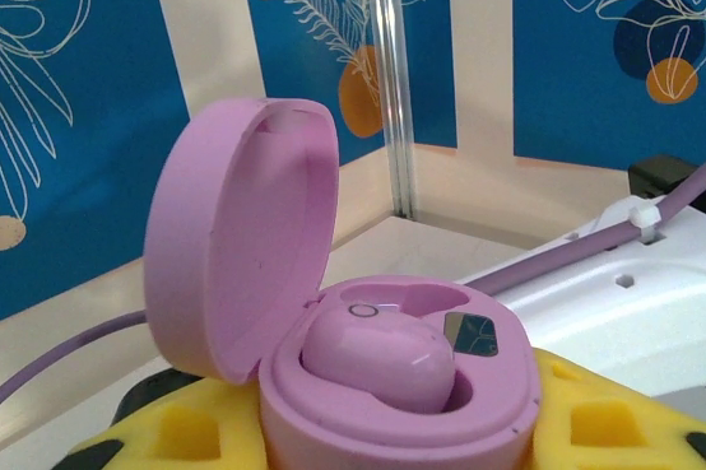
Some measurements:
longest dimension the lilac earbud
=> Looks like 0.020 meters.
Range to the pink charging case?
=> Its depth is about 0.079 meters.
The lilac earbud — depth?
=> It's 0.063 meters away.
